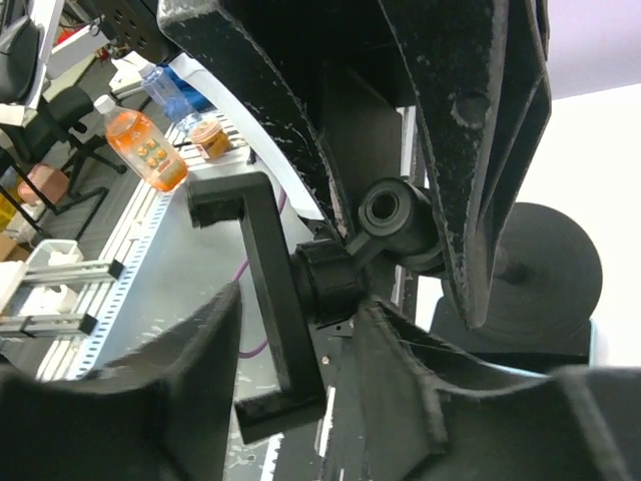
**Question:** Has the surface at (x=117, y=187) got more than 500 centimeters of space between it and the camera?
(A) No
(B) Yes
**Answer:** A

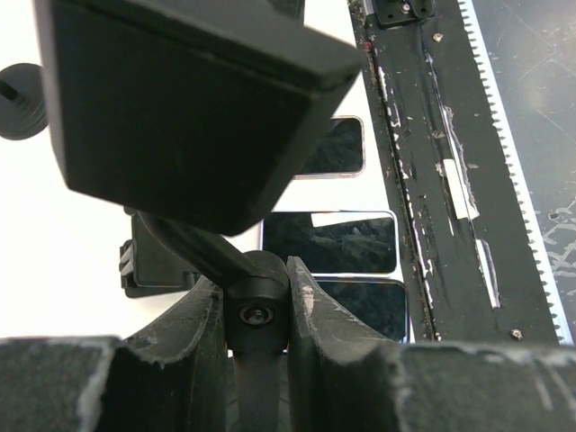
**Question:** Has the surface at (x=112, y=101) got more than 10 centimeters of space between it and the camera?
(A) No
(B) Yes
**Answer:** A

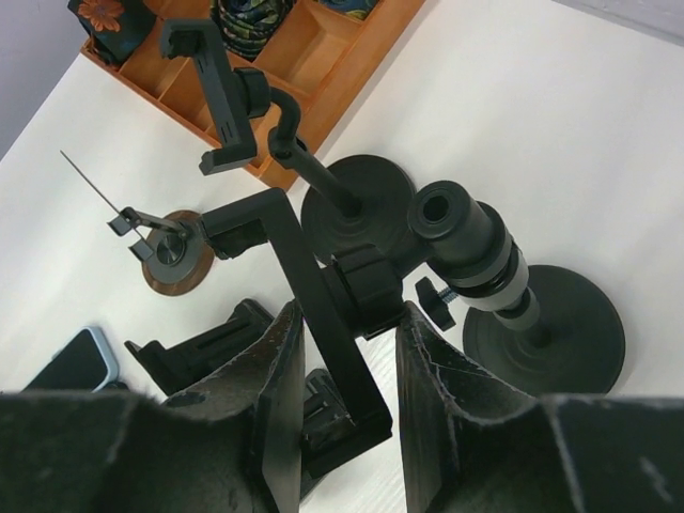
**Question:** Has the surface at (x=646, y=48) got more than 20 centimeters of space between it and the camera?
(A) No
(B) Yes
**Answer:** B

